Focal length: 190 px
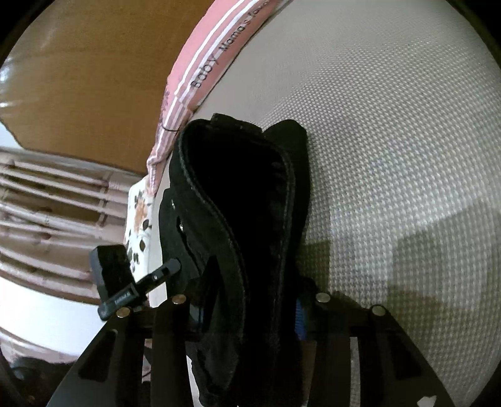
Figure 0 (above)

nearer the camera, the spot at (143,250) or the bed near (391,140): the bed near (391,140)
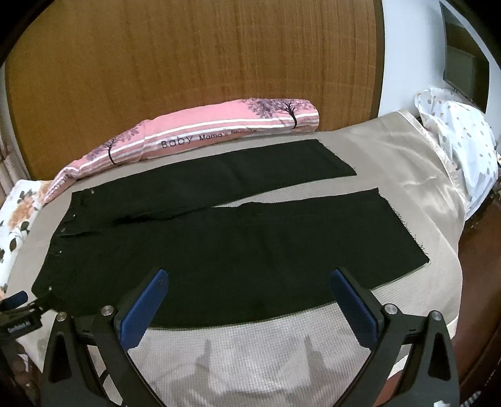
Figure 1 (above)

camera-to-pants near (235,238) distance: 293 mm
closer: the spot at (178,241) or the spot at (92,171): the spot at (178,241)
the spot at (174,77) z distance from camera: 515 mm
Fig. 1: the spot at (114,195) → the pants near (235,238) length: 343 mm
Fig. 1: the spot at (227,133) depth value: 516 mm
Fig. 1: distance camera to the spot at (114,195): 399 mm
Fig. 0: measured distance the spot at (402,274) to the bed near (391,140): 64 mm
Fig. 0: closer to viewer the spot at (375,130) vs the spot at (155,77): the spot at (375,130)
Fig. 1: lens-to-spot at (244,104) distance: 534 mm
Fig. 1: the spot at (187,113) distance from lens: 512 mm
